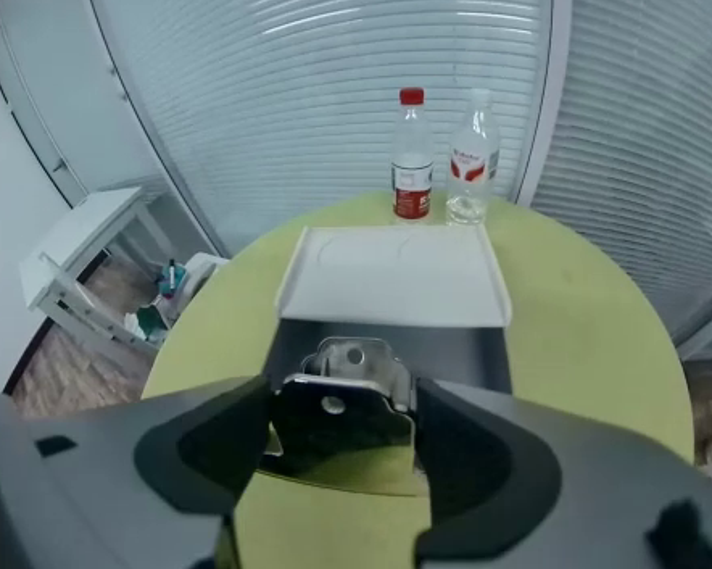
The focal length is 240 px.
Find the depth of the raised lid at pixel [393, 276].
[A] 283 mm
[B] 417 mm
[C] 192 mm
A
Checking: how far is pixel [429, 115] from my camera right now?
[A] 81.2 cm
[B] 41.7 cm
B
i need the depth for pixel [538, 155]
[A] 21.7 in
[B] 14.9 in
B
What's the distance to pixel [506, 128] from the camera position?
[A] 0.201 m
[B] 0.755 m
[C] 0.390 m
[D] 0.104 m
C
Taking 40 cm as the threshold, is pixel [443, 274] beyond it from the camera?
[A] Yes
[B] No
B
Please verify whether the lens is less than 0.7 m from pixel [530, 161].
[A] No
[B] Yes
B
